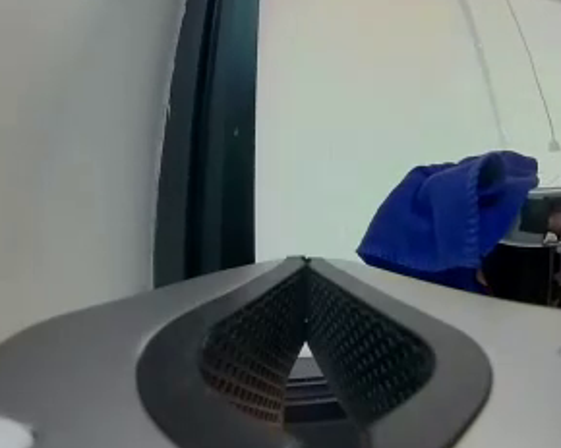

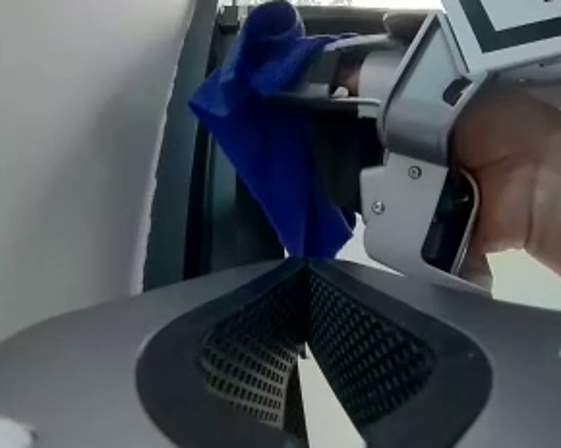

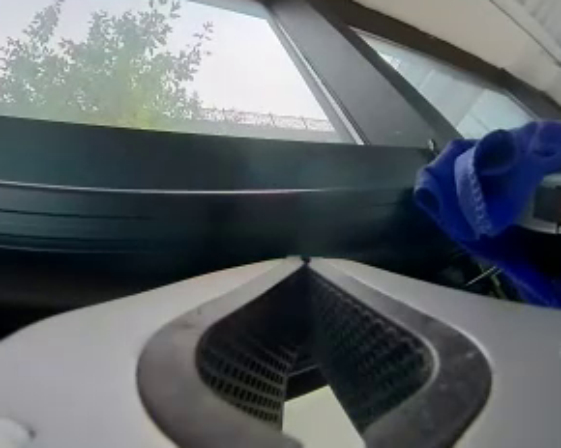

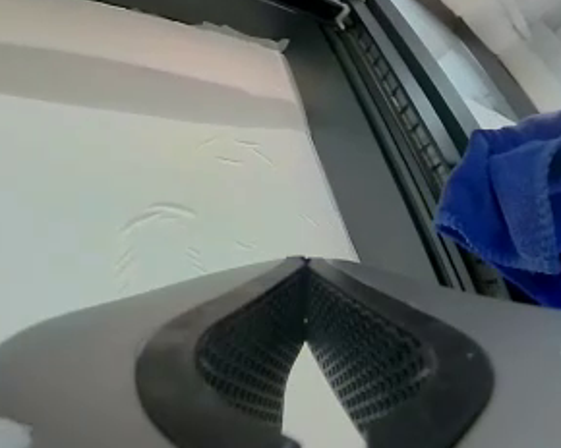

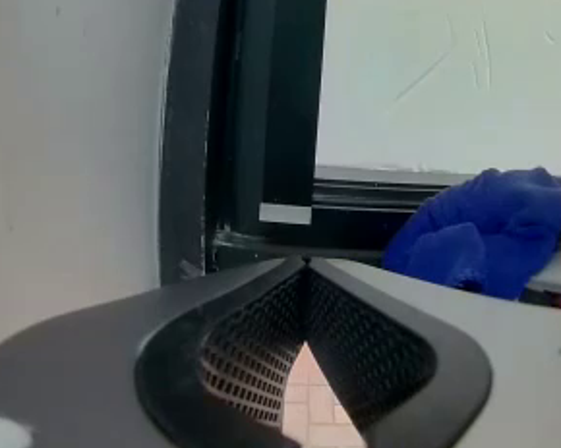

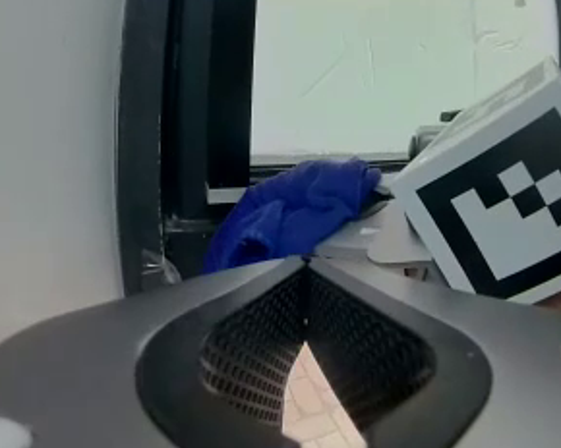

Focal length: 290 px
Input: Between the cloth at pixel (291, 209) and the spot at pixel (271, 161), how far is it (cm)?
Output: As the crow flies, the spot at pixel (271, 161) to the cloth at pixel (291, 209) is 15.8 centimetres.
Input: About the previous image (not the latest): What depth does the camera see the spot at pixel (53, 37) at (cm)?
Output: The spot at pixel (53, 37) sits 8.0 centimetres from the camera.
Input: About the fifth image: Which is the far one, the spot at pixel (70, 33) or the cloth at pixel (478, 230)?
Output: Between the spot at pixel (70, 33) and the cloth at pixel (478, 230), the greater distance from the camera belongs to the cloth at pixel (478, 230).
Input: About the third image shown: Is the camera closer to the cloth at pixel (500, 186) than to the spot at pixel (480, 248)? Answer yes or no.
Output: Yes.
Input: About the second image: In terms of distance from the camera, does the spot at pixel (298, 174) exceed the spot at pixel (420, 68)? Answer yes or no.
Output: Yes.
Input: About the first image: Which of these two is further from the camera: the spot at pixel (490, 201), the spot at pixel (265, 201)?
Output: When the spot at pixel (490, 201) and the spot at pixel (265, 201) are compared by camera distance, the farther is the spot at pixel (265, 201).
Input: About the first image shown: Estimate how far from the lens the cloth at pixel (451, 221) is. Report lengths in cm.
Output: Along the camera's viewing axis, the cloth at pixel (451, 221) is 13.8 centimetres out.
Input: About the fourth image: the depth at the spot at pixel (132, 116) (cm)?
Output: The distance between the lens and the spot at pixel (132, 116) is 15.5 centimetres.
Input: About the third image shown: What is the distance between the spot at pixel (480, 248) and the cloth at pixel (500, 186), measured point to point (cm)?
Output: Taking depth into account, the spot at pixel (480, 248) and the cloth at pixel (500, 186) are 4.4 centimetres apart.
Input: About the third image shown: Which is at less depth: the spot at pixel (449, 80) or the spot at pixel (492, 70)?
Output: Of the spot at pixel (449, 80) and the spot at pixel (492, 70), the one in front from the camera's view is the spot at pixel (449, 80).
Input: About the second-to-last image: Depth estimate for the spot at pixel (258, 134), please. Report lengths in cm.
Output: The camera sees the spot at pixel (258, 134) at a depth of 17.9 centimetres.
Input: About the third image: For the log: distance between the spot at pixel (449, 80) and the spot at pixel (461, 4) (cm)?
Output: In the real scene, the spot at pixel (449, 80) and the spot at pixel (461, 4) are separated by 36.4 centimetres, point to point.
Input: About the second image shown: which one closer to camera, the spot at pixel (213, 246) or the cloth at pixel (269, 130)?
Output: Of the spot at pixel (213, 246) and the cloth at pixel (269, 130), the shallower in depth is the cloth at pixel (269, 130).
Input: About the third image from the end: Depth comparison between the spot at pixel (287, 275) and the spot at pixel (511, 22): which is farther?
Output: Between the spot at pixel (287, 275) and the spot at pixel (511, 22), the more distant from the lens is the spot at pixel (511, 22).
